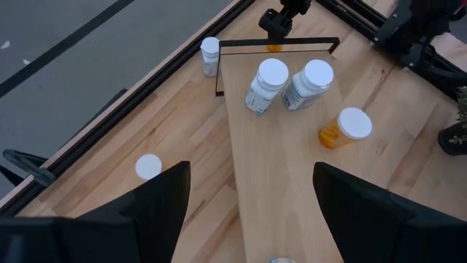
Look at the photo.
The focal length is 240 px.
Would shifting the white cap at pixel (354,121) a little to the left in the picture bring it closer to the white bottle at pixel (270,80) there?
yes
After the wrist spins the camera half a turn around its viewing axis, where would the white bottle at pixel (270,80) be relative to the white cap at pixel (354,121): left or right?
right
